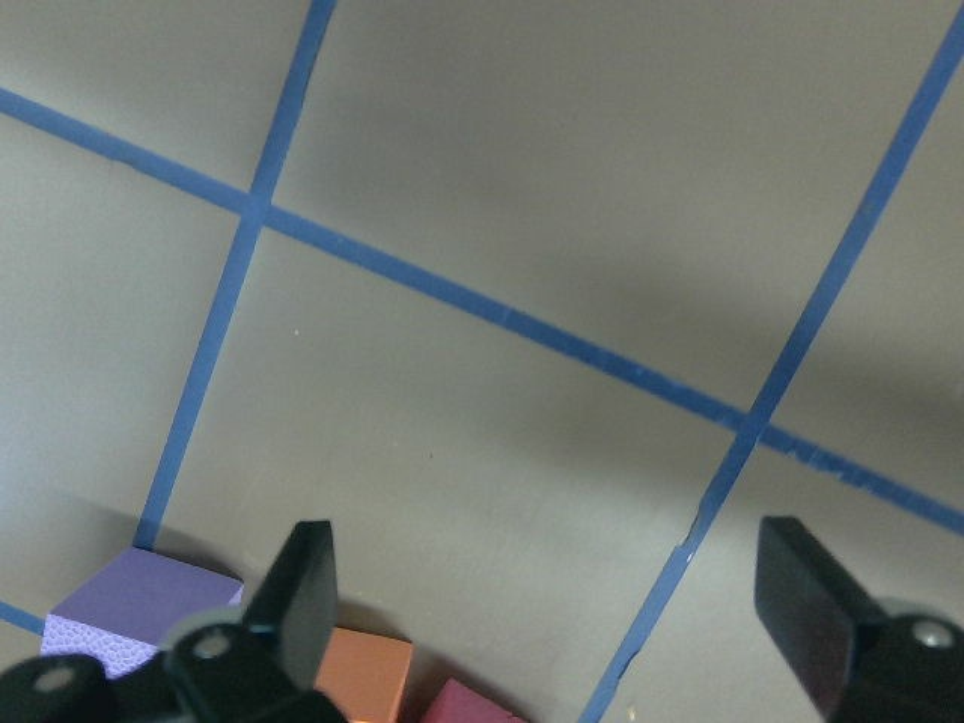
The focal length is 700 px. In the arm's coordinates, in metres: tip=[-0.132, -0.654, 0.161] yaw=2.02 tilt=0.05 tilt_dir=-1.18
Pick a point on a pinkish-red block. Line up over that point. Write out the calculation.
Pinkish-red block: at (457, 699)
Spot straight below the gripper: (544, 373)
Error right in the picture ≈ -0.043 m
Error up in the picture ≈ -0.160 m
Picture right, in the arm's axes = (cos(yaw), sin(yaw)) = (cos(2.02), sin(2.02)) = (-0.434, 0.901)
Picture up, in the arm's axes = (-sin(yaw), cos(yaw)) = (-0.901, -0.434)
Move = error right × picture right + error up × picture up = -0.043 × (-0.434, 0.901) + (-0.160) × (-0.901, -0.434) = (0.163, 0.031) m
Goal = tip + move = (-0.132, -0.654) + (0.163, 0.031) = (0.031, -0.623) m
Distance to move = √(0.163² + 0.031²) = 0.166 m
Lined up before the move (within 0.02 m)? 0.166 ≥ 0.02, so no
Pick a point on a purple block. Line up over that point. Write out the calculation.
Purple block: at (115, 618)
Spot straight below the gripper: (544, 373)
Error right in the picture ≈ -0.177 m
Error up in the picture ≈ -0.091 m
Picture right, in the arm's axes = (cos(yaw), sin(yaw)) = (cos(2.02), sin(2.02)) = (-0.434, 0.901)
Picture up, in the arm's axes = (-sin(yaw), cos(yaw)) = (-0.901, -0.434)
Move = error right × picture right + error up × picture up = -0.177 × (-0.434, 0.901) + (-0.091) × (-0.901, -0.434) = (0.159, -0.120) m
Goal = tip + move = (-0.132, -0.654) + (0.159, -0.120) = (0.027, -0.774) m
Distance to move = √(0.159² + (-0.120)²) = 0.199 m
Lined up before the move (within 0.02 m)? 0.199 ≥ 0.02, so no
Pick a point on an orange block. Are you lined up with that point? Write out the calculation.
Orange block: at (363, 671)
Spot straight below the gripper: (544, 373)
Error right in the picture ≈ -0.082 m
Error up in the picture ≈ -0.134 m
Picture right, in the arm's axes = (cos(yaw), sin(yaw)) = (cos(2.02), sin(2.02)) = (-0.434, 0.901)
Picture up, in the arm's axes = (-sin(yaw), cos(yaw)) = (-0.901, -0.434)
Move = error right × picture right + error up × picture up = -0.082 × (-0.434, 0.901) + (-0.134) × (-0.901, -0.434) = (0.156, -0.016) m
Goal = tip + move = (-0.132, -0.654) + (0.156, -0.016) = (0.024, -0.670) m
Distance to move = √(0.156² + (-0.016)²) = 0.157 m
Lined up (within 0.02 m)? 0.157 ≥ 0.02, so no
